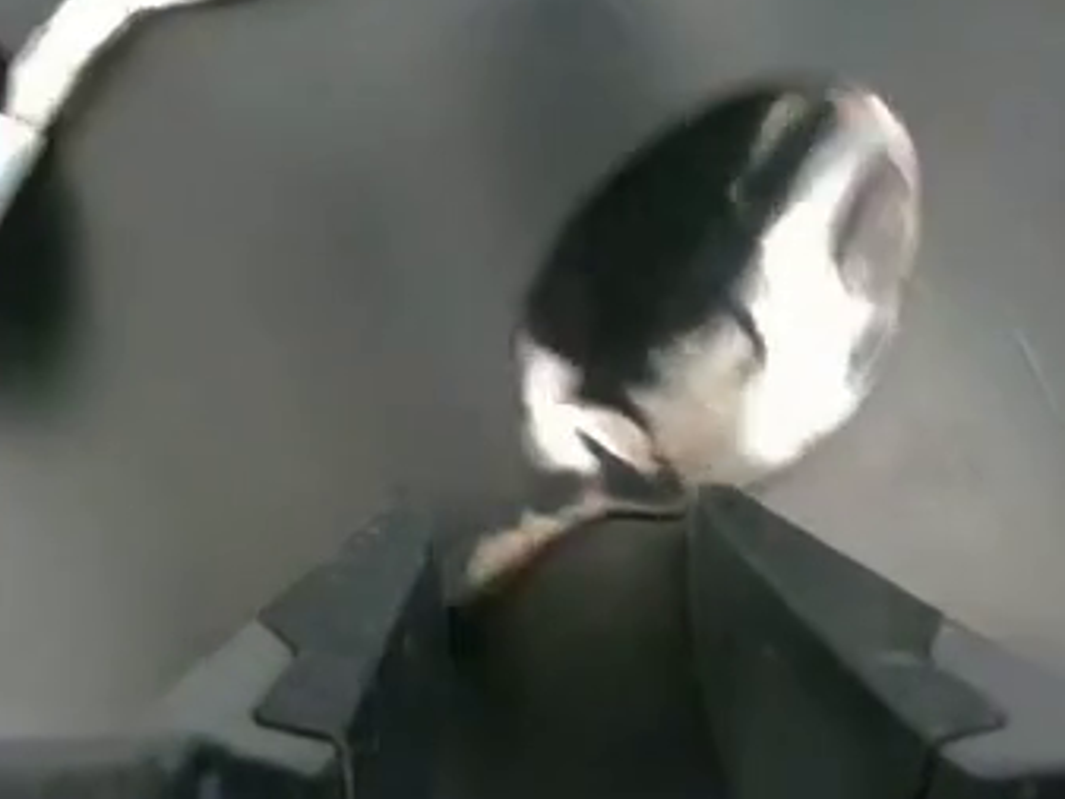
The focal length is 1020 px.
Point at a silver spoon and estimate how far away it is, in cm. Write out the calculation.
Location: (712, 301)
Edges: (528, 306), (863, 397)
Size in the image = sqrt((863 - 528)^2 + (397 - 306)^2) = 347 px
True size: about 4.3 cm
Depth = focal length * true size / size in the image = 1020 * 4.3 / 347 = 12.6 cm
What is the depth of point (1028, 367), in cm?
12.6
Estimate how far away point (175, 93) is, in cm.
14.5
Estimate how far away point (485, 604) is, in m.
0.125
